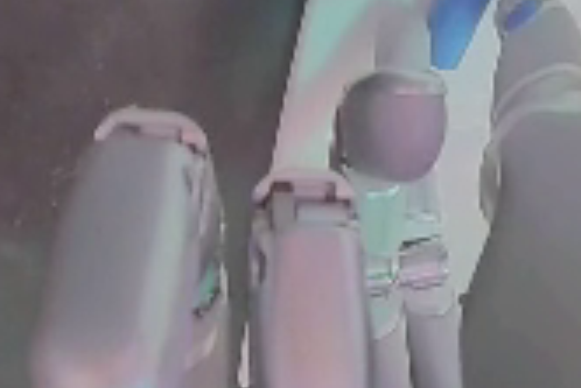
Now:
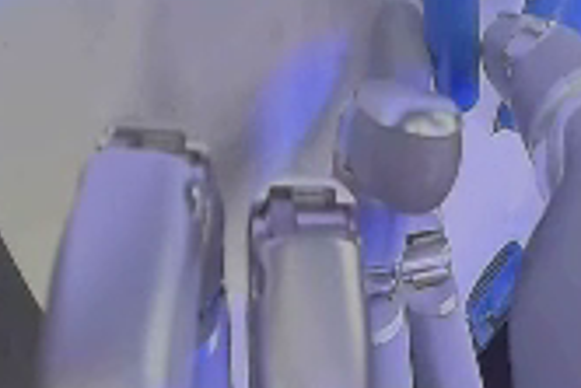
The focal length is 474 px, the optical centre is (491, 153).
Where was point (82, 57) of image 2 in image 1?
out of view
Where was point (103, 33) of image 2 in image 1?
out of view
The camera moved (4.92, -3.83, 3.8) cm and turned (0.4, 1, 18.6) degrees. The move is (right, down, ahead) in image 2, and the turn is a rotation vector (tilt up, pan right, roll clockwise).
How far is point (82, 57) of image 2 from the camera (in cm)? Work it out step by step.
Match in image 1: out of view, so can't triangulate
Depth ≈ 6.6 cm
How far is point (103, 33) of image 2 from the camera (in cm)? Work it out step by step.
Match in image 1: out of view, so can't triangulate
Depth ≈ 6.8 cm
